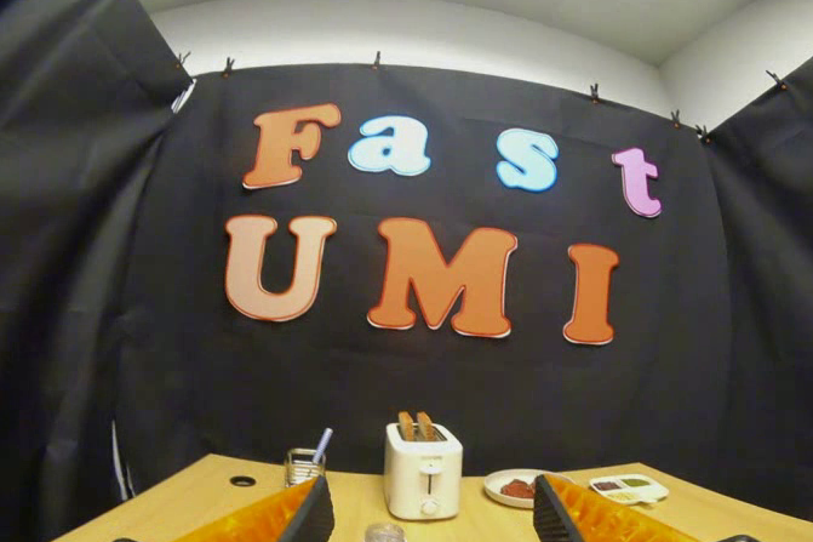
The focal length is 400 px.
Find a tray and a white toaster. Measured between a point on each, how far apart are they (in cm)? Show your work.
Tray: at (627, 490), depth ≈ 65.2 cm
White toaster: at (423, 469), depth ≈ 57.7 cm
Difference in the image plane ≈ 41.5 cm
Depth difference = 65.2 - 57.7 = 7.5 cm
Straight-line distance = √(difference in the image plane² + depth difference²) = √(41.5² + 7.5²) = 42.2 cm
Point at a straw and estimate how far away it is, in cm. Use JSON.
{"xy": [325, 441], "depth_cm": 69.1}
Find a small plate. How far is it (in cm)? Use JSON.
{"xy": [515, 488], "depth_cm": 67.2}
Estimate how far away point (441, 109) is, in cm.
102.0
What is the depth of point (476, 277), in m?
0.935
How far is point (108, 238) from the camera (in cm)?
73.3
